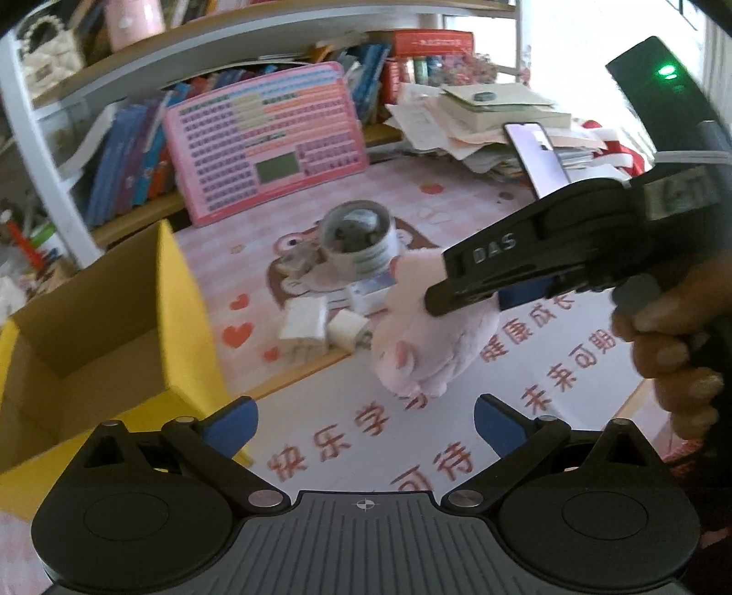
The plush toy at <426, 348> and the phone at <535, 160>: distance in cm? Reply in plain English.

They're about 40.0 cm apart.

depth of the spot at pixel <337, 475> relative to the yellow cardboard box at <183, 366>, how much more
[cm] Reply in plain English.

4.3 cm, approximately.

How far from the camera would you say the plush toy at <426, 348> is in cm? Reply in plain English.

I'd estimate 19.0 cm.

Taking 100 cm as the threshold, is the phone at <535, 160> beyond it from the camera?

No

